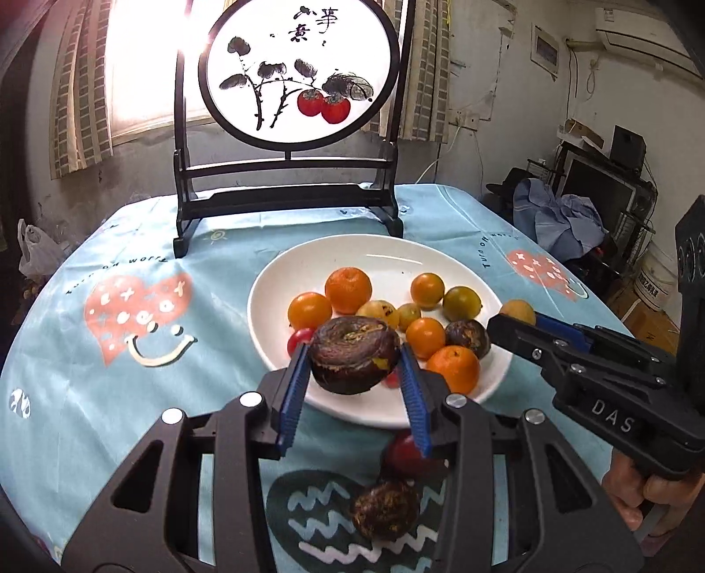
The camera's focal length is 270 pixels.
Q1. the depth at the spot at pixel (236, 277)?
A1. 296 millimeters or so.

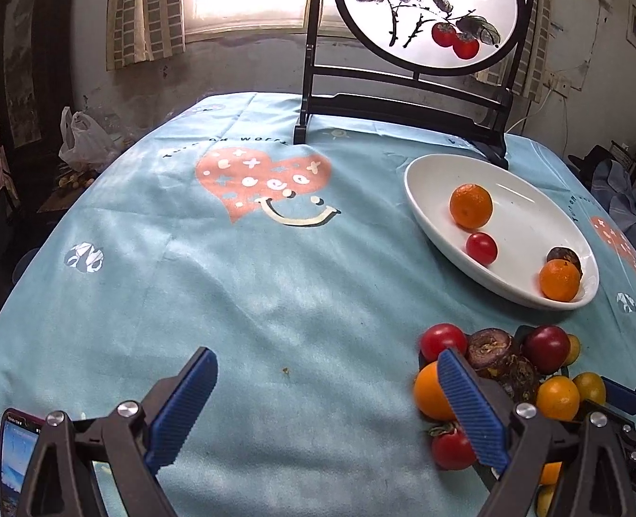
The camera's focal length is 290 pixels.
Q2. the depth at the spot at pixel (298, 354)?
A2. 175 millimeters or so.

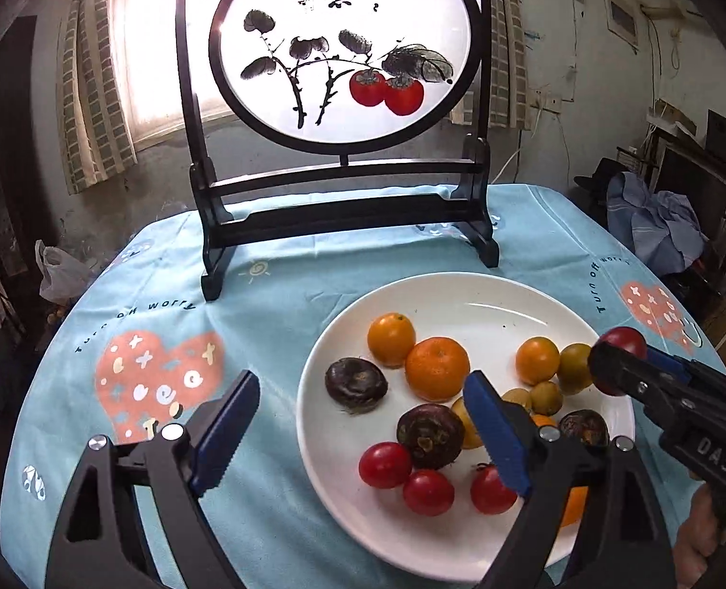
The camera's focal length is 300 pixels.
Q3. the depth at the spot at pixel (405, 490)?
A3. 134 millimeters or so.

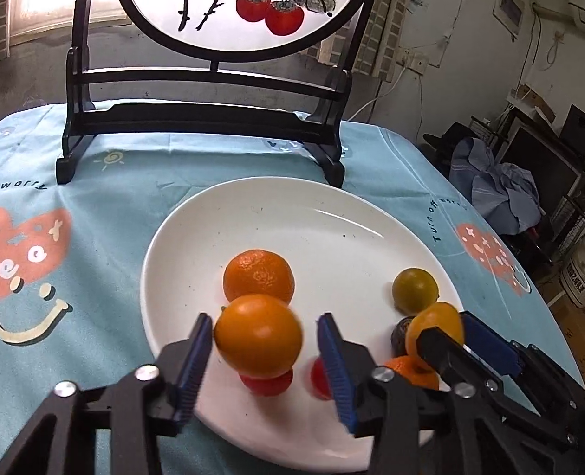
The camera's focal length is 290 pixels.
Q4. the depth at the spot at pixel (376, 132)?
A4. 581 millimeters or so.

